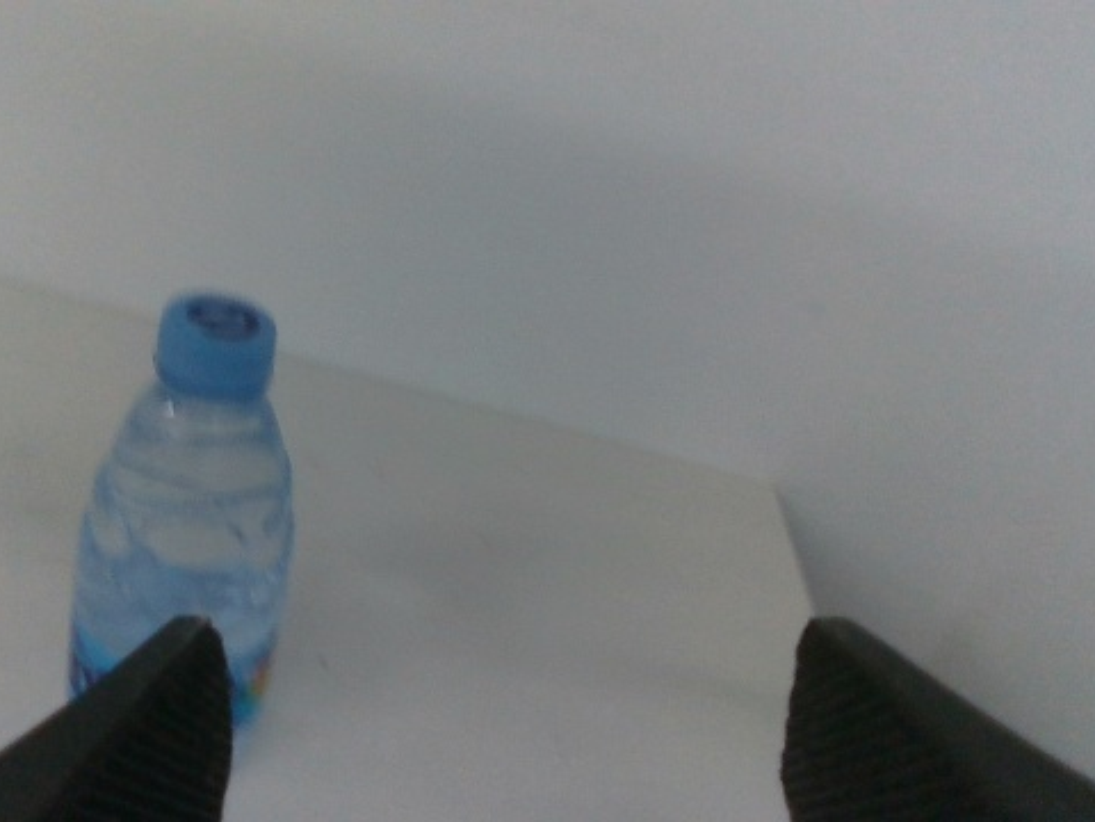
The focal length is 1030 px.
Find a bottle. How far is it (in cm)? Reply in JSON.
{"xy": [153, 581], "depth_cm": 31.0}
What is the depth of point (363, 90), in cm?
52.0
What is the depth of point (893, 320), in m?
0.56
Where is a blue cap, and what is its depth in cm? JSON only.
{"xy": [220, 332], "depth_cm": 28.8}
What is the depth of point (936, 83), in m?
0.50
